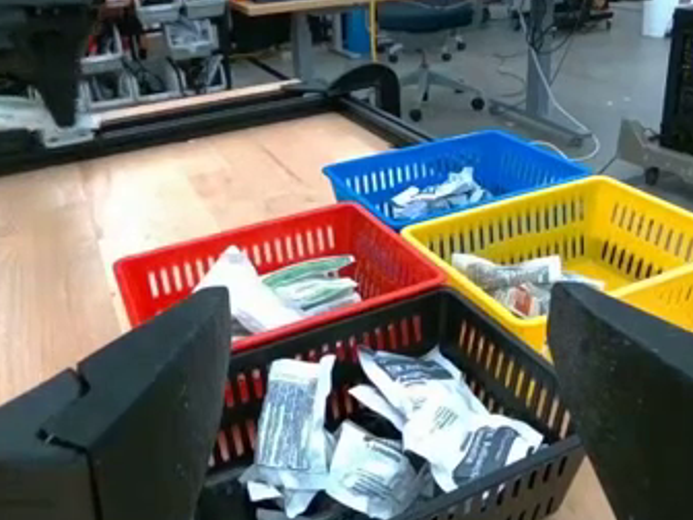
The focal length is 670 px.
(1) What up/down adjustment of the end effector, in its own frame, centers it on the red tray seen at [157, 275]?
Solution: 12.0 cm down
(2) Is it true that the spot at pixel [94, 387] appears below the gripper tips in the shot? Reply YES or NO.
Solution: YES
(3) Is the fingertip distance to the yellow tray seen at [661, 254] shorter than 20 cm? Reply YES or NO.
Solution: NO
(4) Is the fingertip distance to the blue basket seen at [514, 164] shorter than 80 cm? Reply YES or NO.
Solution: YES
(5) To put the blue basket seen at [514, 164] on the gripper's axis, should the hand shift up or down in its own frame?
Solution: down
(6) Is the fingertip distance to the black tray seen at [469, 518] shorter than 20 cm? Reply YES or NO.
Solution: YES
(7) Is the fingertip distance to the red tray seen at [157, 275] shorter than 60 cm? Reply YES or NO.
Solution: YES
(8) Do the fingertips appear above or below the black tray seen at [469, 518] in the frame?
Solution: above
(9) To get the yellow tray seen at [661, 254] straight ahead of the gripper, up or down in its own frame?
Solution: down
